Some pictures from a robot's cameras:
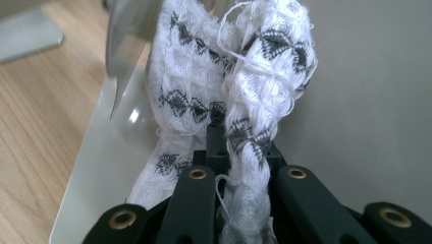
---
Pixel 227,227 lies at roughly 72 mm from the camera.
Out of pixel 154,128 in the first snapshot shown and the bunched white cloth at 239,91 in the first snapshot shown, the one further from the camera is pixel 154,128 in the first snapshot shown.
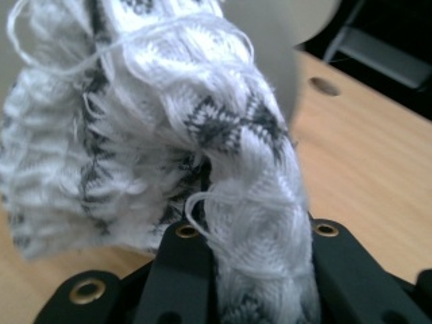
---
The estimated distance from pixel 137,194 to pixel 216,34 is 46 mm.
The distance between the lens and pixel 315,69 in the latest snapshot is 483 mm.
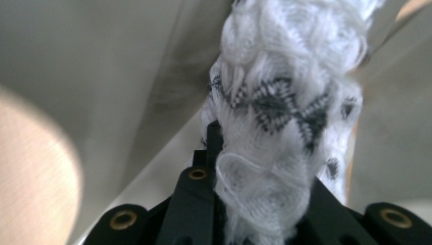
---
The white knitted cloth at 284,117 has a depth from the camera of 57 mm.
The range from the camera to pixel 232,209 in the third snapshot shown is 62 mm.
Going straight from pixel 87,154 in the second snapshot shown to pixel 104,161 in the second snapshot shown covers 5 mm.
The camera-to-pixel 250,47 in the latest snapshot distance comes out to 66 mm.
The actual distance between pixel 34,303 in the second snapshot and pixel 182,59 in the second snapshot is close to 163 mm.
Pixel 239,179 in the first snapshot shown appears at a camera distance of 73 mm.
